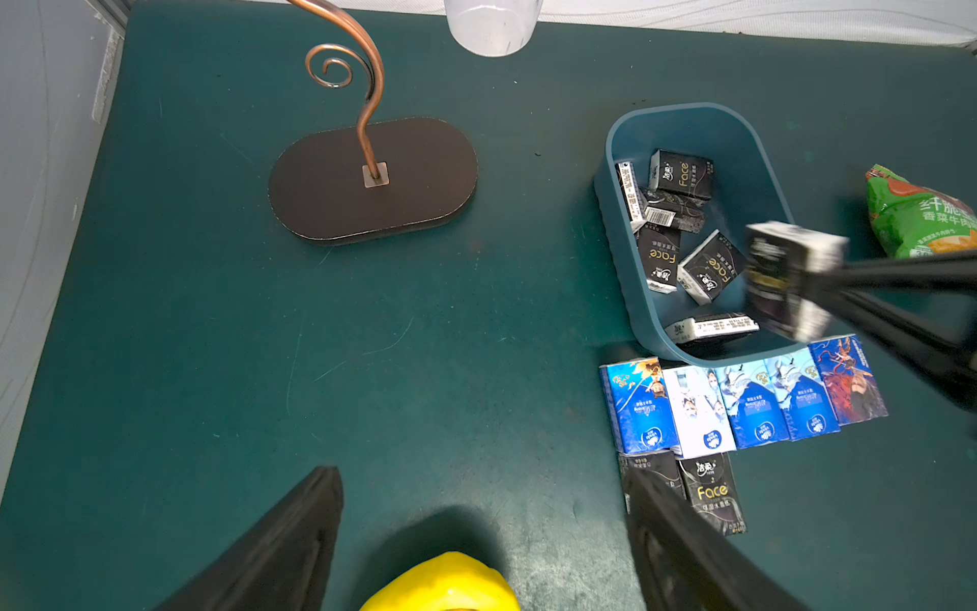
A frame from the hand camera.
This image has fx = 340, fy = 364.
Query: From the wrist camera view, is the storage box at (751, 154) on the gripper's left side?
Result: No.
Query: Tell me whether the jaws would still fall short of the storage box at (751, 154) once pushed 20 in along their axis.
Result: No.
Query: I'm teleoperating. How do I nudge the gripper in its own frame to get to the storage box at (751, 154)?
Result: 10.2 in right; 2.1 in up; 11.5 in forward.
